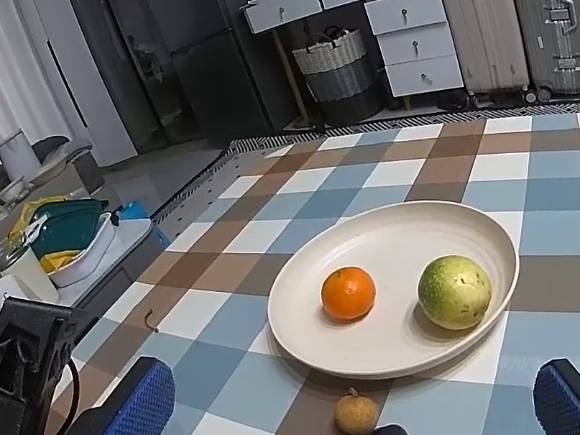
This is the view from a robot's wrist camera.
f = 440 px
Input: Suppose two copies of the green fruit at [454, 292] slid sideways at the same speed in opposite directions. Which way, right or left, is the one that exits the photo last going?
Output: Left.
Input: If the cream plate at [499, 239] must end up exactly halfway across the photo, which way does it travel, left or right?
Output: Left.
